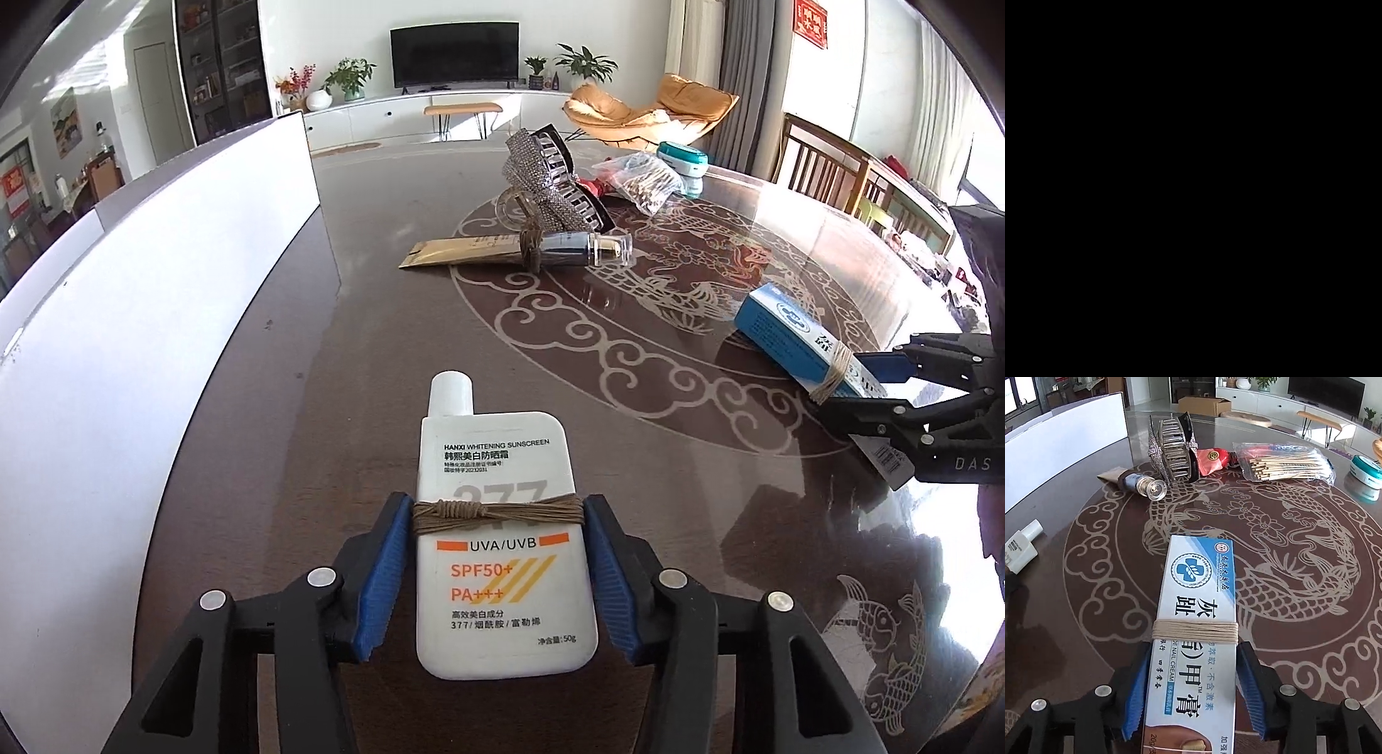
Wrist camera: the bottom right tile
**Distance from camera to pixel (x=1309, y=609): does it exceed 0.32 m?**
no

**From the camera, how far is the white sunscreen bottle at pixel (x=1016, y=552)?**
0.167 m

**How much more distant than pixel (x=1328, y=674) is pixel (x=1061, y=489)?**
0.162 m

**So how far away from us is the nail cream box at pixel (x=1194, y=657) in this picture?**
0.099 m

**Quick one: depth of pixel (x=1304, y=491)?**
0.251 m

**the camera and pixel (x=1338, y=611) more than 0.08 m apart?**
yes

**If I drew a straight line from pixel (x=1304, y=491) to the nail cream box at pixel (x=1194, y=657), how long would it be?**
0.251 m

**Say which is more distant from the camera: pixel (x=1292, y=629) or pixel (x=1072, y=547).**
pixel (x=1072, y=547)

